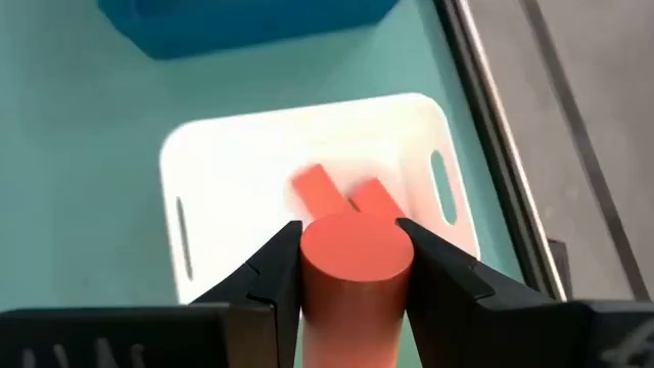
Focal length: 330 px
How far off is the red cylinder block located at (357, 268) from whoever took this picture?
0.077 m.
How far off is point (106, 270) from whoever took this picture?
0.257 m.
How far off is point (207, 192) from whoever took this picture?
0.278 m.
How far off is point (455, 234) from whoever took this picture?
0.248 m.
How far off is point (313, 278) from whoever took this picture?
0.078 m.
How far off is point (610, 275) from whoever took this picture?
1.313 m.
